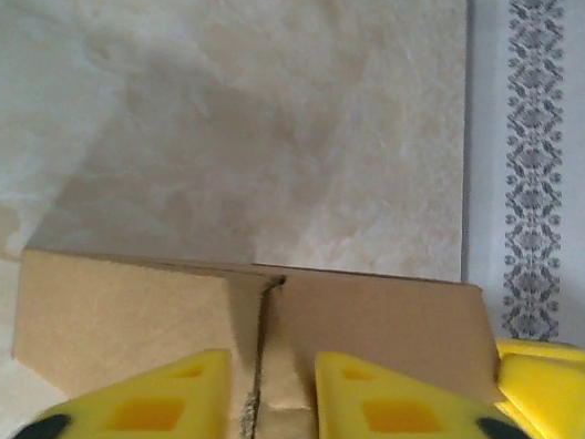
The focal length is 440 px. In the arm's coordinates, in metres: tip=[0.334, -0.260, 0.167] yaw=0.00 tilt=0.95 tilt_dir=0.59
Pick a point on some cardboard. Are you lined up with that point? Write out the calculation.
Cardboard: pixel (101, 319)
Where the gripper would land if lowered vertically: (271, 372)
Gap right in the image: about 0.000 m
Gap up in the image: about 0.000 m
Image right, in the arm's axes = (cos(yaw), sin(yaw)) = (cos(0.00), sin(0.00)) = (1.000, 0.000)
Image up, in the arm's axes = (-sin(yaw), cos(yaw)) = (0.000, 1.000)
Move = gap right * image right + gap up * image up = 0.000 * (1.000, 0.000) + 0.000 * (0.000, 1.000) = (0.000, 0.000) m
Goal = tip + move = (0.334, -0.260) + (0.000, 0.000) = (0.334, -0.260) m
Distance to move = sqrt(0.000^2 + 0.000^2) = 0.000 m
Lined up (within 0.02 m)? 0.000 < 0.02, so yes
